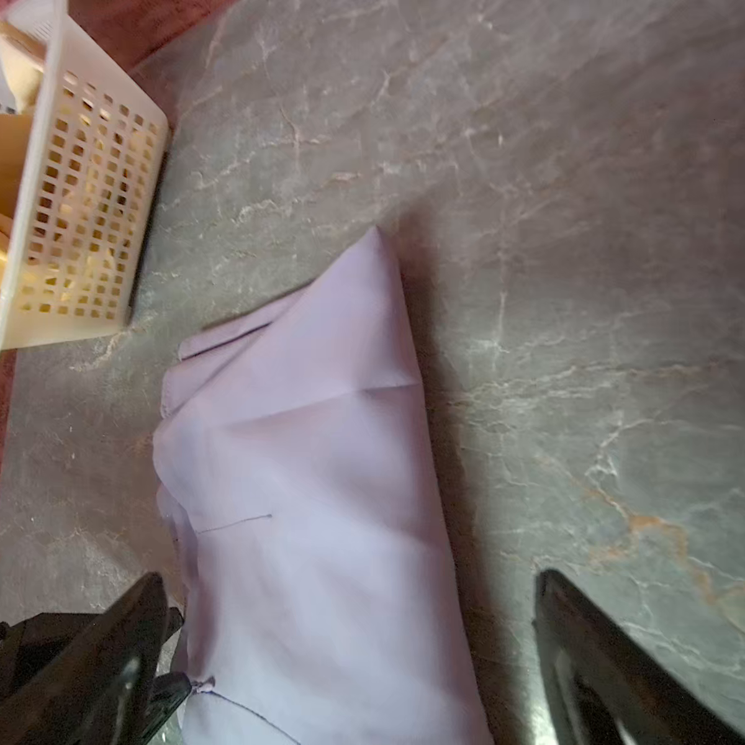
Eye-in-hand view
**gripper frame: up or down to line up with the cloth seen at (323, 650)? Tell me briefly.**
It's down.

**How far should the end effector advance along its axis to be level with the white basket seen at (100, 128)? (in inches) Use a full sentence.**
The approach depth from the fingertips to the white basket seen at (100, 128) is about 11.9 in.

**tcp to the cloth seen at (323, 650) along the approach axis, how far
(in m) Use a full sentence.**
In the pointing direction, the distance still to close between the jaws and the cloth seen at (323, 650) is 0.047 m.

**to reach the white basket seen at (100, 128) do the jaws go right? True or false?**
false

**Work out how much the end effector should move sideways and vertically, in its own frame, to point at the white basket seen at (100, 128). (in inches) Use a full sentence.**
Move the gripper 7.6 in to the left and 3.8 in up.

